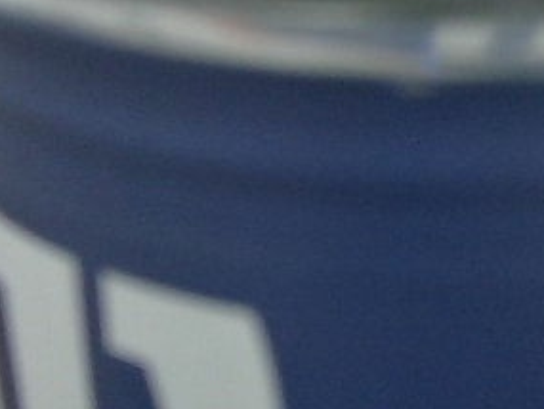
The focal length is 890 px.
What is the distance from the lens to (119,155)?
155mm

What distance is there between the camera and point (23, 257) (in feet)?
0.579

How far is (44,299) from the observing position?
0.175 meters

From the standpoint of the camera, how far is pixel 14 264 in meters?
0.180

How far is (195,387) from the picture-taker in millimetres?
167

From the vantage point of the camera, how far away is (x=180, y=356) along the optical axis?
0.550 ft

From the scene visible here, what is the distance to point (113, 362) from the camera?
0.569 feet

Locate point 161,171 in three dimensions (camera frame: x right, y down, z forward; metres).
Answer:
(-0.019, -0.006, 0.152)

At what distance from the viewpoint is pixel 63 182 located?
16.2 cm

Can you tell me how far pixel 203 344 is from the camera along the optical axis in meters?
0.145
